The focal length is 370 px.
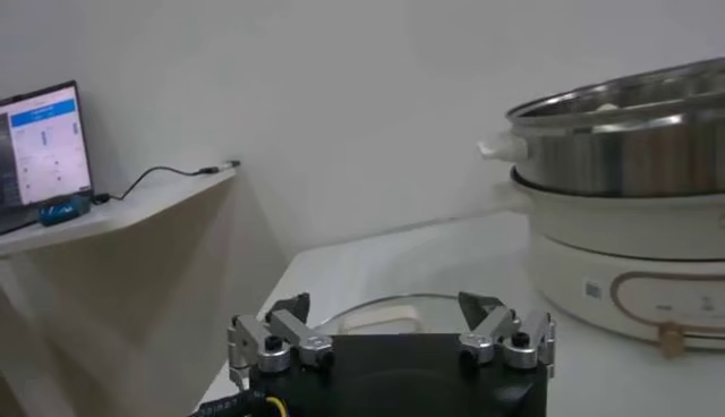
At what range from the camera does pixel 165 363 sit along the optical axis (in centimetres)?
97.3

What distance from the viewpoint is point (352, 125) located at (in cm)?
73.3

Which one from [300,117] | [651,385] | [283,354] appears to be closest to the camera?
[283,354]

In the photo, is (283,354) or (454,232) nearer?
(283,354)

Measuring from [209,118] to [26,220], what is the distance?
360 mm

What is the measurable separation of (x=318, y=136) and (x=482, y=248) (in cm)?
38.0

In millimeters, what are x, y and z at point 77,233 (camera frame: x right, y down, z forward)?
(-391, 30, 499)

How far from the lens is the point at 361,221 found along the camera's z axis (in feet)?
2.60

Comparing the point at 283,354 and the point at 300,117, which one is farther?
the point at 300,117

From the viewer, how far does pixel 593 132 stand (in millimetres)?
306

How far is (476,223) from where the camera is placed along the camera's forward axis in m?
0.72

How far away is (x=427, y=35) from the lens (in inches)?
26.30

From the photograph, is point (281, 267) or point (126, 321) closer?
point (281, 267)

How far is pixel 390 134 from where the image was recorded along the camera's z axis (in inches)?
28.75

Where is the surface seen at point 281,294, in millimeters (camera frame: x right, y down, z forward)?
(-145, 140, 635)

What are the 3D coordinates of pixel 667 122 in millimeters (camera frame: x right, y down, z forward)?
(220, -65, 269)

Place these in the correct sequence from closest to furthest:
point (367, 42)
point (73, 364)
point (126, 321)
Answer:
point (367, 42) → point (126, 321) → point (73, 364)

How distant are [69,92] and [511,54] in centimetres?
87.5

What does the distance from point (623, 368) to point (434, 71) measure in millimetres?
546

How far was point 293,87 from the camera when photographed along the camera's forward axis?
724mm

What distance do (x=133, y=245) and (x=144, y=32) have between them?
0.47 metres

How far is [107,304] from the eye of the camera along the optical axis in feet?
3.07

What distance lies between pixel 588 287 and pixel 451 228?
37.5 centimetres
